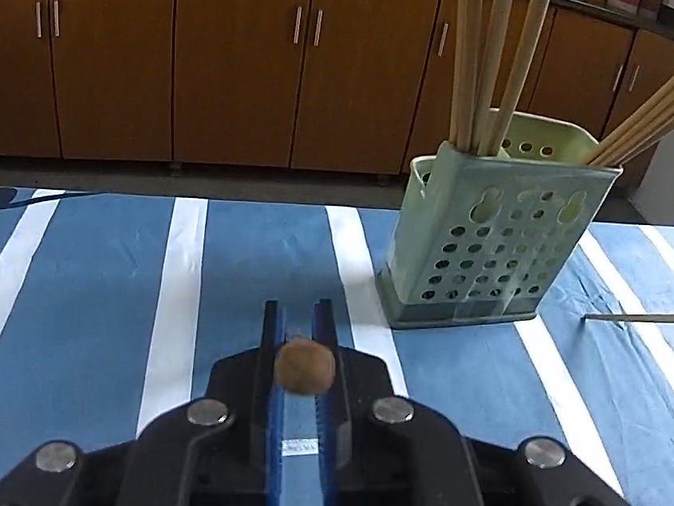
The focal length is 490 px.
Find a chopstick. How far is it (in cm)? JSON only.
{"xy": [305, 365], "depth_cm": 8.7}
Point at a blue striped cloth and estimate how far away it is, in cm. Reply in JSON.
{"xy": [61, 314], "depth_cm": 30.4}
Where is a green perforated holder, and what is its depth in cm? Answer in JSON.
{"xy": [496, 234], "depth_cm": 29.5}
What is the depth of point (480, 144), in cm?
25.0
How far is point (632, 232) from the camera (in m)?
0.491
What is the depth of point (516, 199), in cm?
27.7
